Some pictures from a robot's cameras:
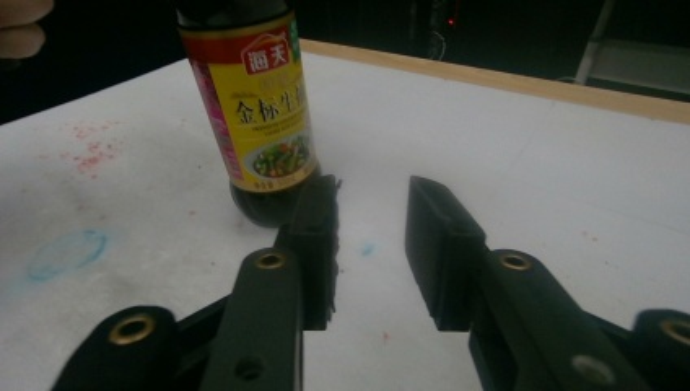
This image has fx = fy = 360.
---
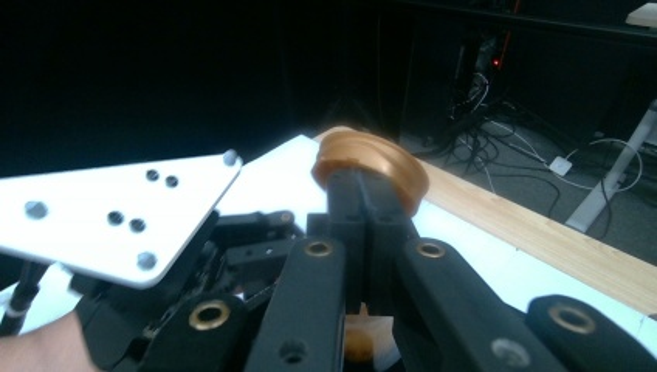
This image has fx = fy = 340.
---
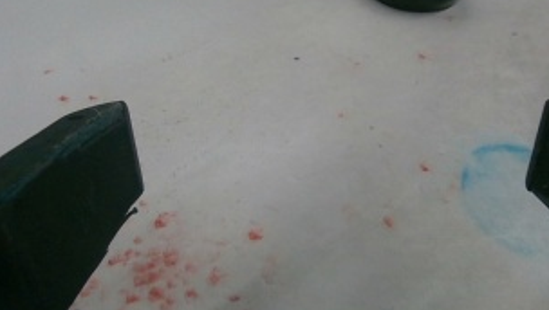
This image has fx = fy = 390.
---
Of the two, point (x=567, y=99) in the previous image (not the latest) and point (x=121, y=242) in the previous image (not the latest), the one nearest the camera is point (x=121, y=242) in the previous image (not the latest).
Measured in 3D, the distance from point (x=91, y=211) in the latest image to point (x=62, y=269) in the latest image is 0.011 meters.
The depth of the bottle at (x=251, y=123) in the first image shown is 0.194 meters.
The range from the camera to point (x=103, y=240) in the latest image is 0.078 meters.
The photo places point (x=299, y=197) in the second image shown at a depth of 0.488 meters.
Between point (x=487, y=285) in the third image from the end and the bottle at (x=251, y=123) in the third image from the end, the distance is 0.158 meters.
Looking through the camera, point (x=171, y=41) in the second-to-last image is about 0.799 meters away.
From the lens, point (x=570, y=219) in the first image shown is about 0.235 meters away.
